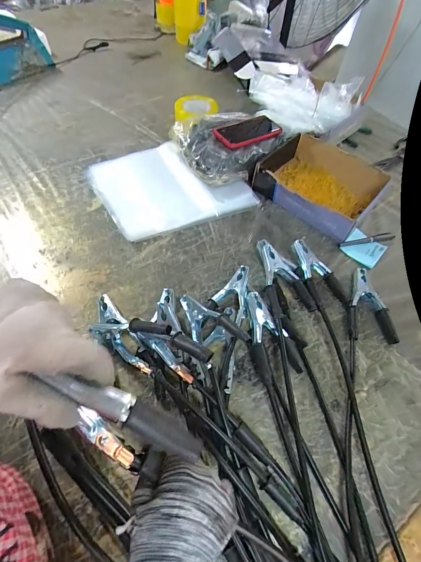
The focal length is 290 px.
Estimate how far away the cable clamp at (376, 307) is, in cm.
53.8
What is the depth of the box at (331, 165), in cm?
67.2
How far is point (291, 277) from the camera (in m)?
0.526
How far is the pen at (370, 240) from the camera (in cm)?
62.7
